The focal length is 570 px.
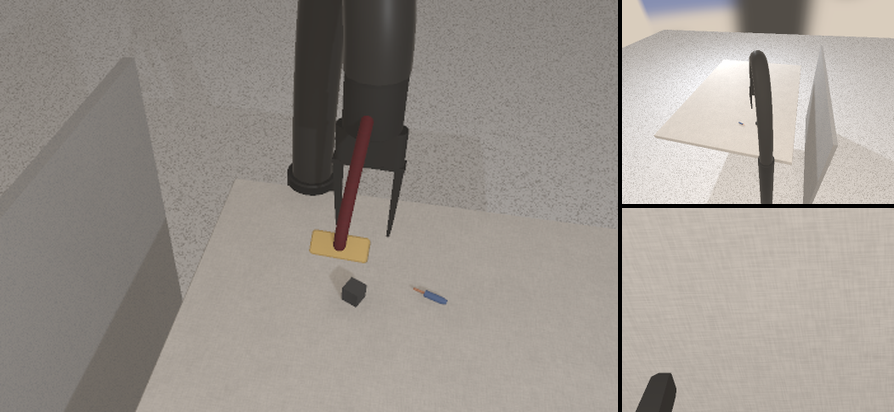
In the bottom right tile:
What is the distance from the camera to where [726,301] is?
324 millimetres

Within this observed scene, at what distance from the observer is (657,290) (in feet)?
1.06

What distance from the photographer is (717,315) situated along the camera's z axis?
333 millimetres

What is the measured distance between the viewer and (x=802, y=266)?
297 mm

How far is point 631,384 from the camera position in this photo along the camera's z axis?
0.39 m

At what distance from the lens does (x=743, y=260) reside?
0.30 meters
